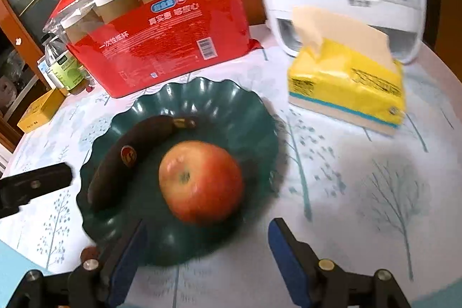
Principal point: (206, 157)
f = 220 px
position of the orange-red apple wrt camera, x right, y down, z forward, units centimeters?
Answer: [-0.4, 1.6, 15.0]
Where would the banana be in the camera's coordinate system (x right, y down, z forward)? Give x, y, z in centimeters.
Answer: [-10.2, 0.0, 23.5]
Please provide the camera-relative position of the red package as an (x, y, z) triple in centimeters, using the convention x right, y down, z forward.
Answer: [-1.7, -19.9, 27.3]
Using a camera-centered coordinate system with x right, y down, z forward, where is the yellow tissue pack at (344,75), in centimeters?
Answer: [13.5, -8.7, 17.1]
